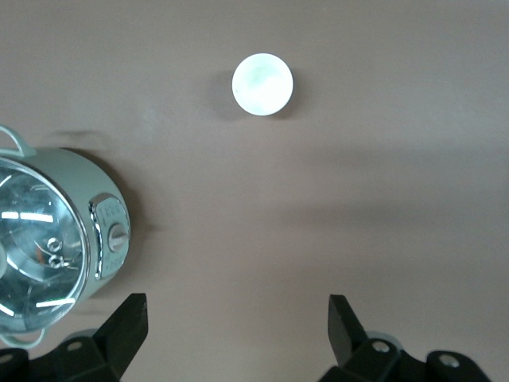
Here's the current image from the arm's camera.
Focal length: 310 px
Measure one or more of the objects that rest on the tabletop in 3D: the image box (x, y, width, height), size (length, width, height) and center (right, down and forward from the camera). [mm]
1. white round ball: [232, 53, 61, 62], [77, 76, 78], [12, -145, 439] mm

